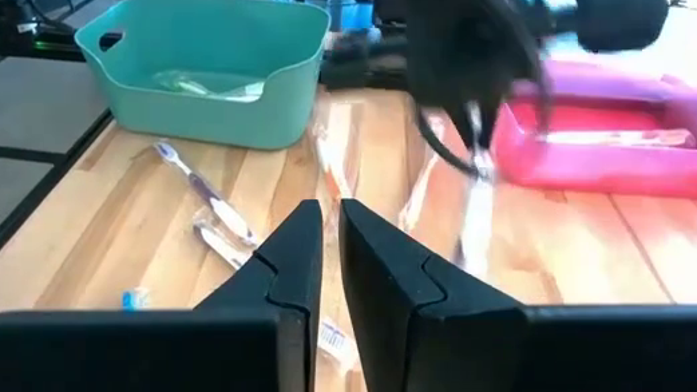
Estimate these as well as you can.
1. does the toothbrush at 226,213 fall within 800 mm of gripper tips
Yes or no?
yes
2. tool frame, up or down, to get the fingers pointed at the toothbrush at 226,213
down
